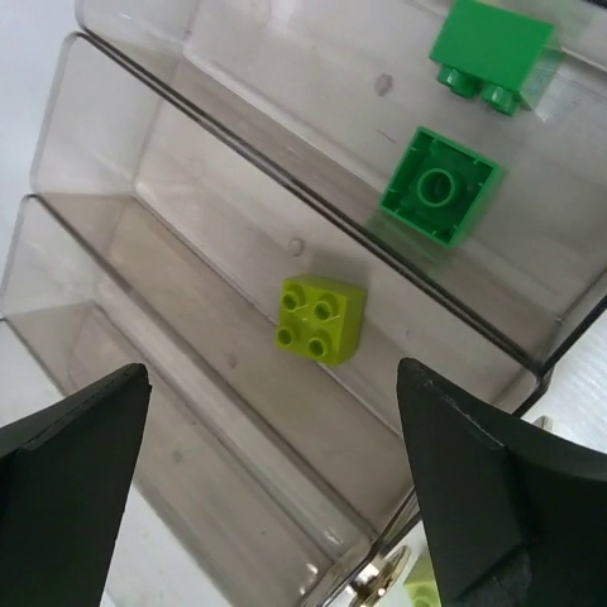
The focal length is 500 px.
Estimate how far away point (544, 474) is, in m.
0.064
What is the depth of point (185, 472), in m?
0.303
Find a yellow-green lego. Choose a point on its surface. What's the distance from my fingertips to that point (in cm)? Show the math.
Where the fingertips would meet: at (272, 372), depth ≈ 14.9 cm
Yellow-green lego: at (321, 309), depth ≈ 20.7 cm
Forward = object depth - fingertip depth = 20.7 - 14.9 = 5.8 cm
Right of the fingertips ≈ 1.9 cm
Down from the fingertips ≈ -1.8 cm
Total distance = sqrt(forward^2 + right^2 + down^2) = sqrt(5.8^2 + 1.9^2 + (-1.8)^2) = 6.4 cm
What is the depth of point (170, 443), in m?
0.306
